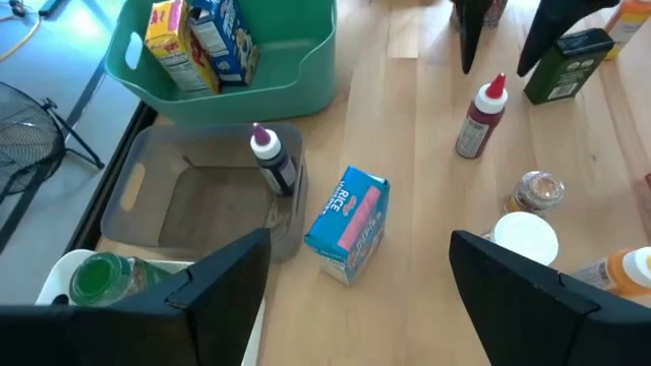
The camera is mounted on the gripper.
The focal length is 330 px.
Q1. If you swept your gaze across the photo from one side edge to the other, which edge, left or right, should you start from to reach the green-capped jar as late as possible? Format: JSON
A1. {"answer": "right"}

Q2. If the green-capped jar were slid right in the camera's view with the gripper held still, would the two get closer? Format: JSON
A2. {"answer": "yes"}

